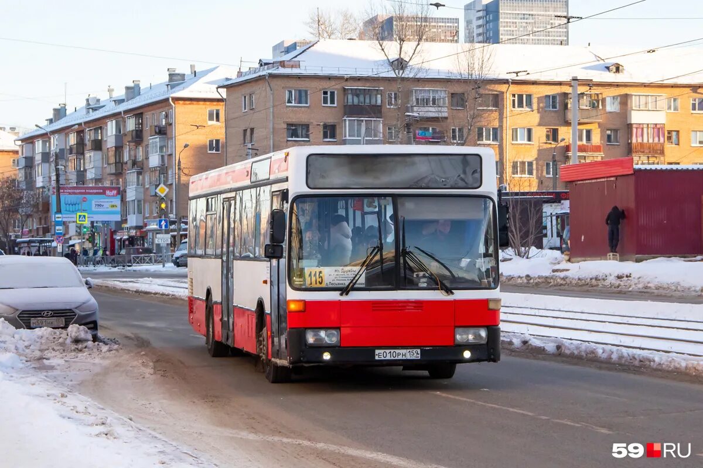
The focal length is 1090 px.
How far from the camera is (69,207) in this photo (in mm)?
75500

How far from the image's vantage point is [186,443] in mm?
8148

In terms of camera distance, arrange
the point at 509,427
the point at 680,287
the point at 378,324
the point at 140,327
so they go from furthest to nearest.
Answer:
the point at 680,287, the point at 140,327, the point at 378,324, the point at 509,427

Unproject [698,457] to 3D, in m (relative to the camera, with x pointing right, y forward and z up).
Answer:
(2.34, 7.35, -1.51)

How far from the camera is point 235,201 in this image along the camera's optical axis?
45.4 feet

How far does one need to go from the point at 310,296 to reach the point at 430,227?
1.41m

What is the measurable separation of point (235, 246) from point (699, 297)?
56.7ft

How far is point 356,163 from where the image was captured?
1122cm

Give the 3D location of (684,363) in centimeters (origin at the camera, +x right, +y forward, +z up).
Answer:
(384, 1258, -150)

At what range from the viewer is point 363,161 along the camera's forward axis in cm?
1123

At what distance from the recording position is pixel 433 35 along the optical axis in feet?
233

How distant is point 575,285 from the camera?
113 feet

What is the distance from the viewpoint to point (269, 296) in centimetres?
1170

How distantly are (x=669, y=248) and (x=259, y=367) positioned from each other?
83.6 feet

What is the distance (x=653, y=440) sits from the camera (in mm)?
8039

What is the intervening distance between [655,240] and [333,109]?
1791 inches

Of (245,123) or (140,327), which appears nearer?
(140,327)

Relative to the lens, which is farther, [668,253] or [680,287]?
[668,253]

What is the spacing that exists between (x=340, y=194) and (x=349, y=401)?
2093 mm

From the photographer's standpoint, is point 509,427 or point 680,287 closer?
point 509,427

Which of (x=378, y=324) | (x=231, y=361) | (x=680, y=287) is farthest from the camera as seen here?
(x=680, y=287)

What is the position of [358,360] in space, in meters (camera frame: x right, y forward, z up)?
(0.07, 10.80, -1.25)

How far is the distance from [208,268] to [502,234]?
574 cm
